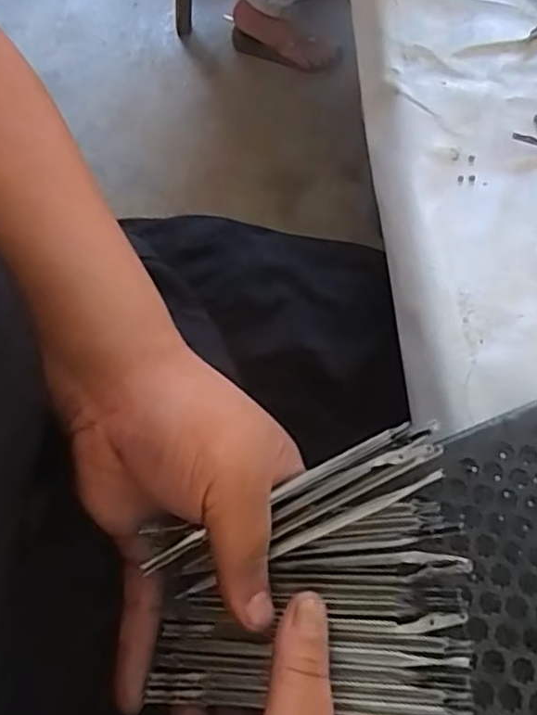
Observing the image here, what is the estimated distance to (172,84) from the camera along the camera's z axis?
1148 mm

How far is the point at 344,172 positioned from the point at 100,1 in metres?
0.687

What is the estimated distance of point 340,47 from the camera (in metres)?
1.094

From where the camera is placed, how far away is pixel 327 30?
42.80 inches

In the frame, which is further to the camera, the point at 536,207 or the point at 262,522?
the point at 536,207

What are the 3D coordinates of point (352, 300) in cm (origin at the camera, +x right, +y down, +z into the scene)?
(7.0, -5.0, 50.1)

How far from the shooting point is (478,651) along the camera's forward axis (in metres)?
0.247

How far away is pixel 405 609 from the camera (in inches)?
9.80

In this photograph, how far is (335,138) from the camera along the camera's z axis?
1047mm

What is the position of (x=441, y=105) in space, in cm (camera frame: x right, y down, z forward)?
(14.3, -20.9, 48.1)

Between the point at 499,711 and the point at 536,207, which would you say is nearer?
the point at 499,711

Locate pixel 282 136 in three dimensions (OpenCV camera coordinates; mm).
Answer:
(27, -401, 1071)

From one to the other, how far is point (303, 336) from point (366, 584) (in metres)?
0.247

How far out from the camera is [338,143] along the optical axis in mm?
1046

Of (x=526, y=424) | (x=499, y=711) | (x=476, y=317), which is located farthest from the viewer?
(x=476, y=317)

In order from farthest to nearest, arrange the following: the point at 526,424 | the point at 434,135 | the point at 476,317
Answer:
the point at 434,135 → the point at 476,317 → the point at 526,424

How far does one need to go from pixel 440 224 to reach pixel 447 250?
0.076 feet

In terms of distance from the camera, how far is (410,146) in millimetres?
466

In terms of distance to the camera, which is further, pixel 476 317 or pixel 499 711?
pixel 476 317

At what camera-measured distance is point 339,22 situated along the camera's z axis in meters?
1.070

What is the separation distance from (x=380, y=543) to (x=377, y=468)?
0.029m

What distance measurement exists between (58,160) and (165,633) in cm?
21.3

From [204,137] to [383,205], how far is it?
749 mm
